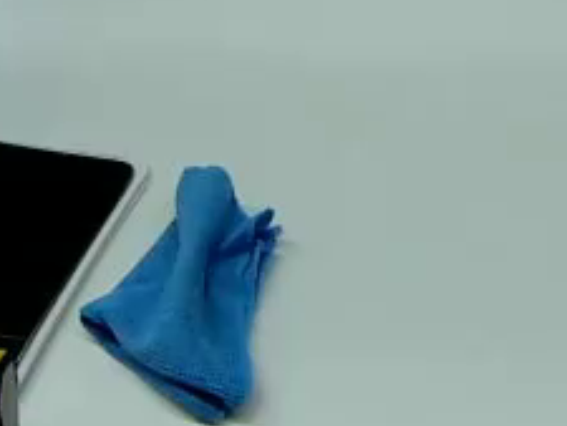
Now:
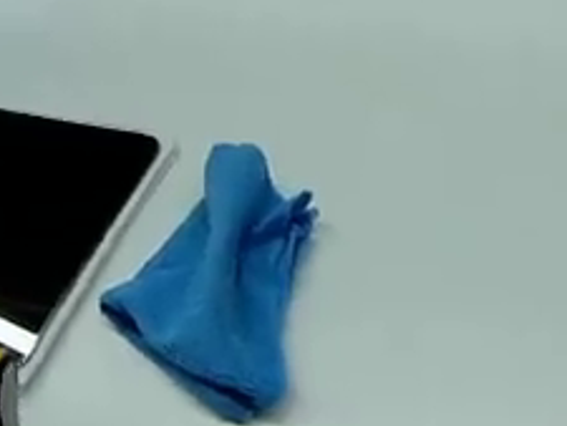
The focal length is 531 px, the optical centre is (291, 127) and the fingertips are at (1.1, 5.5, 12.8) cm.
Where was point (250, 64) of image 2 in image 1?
[219, 91]
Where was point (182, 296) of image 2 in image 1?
[156, 304]
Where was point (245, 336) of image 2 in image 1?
[214, 341]
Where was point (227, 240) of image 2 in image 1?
[195, 255]
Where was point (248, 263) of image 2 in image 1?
[215, 276]
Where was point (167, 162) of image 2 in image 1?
[142, 186]
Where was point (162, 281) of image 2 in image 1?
[138, 293]
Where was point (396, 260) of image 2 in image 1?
[357, 271]
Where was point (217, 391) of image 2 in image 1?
[189, 393]
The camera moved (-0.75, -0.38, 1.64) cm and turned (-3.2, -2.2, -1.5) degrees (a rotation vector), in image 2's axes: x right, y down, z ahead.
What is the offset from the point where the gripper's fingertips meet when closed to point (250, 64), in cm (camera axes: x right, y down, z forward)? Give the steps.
Match in image 1: (219, 91)
Lens distortion: small
Corrected for the turn = (219, 91) rotated by (3.2, 2.2, 1.5) degrees = (241, 60)
Parallax in x = 241 - 250 = -9 px, too small to triangulate
Depth ~ 34.1 cm
Right of the camera = (x - centre x) * depth / focal length = (250 - 291) * 34.1 / 531 = -2.6 cm
Down from the camera = (y - centre y) * depth / focal length = (64 - 127) * 34.1 / 531 = -4.0 cm
From the fingertips = (right, down, depth) - fingertips = (-2.6, -4.0, 34.1) - (1.1, 5.5, 12.8) = (-3.7, -9.5, 21.3) cm
Would the fingertips close on that exact spot? no
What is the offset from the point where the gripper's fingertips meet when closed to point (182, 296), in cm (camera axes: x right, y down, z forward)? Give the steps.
Match in image 1: (156, 304)
Lens distortion: too large to triangulate
Depth ~ 20.1 cm
Right of the camera ~ -4.3 cm
Down from the camera ~ 6.7 cm
From the fingertips = (right, down, depth) - fingertips = (-4.3, 6.7, 20.1) - (1.1, 5.5, 12.8) = (-5.4, 1.2, 7.3) cm
Would the fingertips close on that exact spot? no
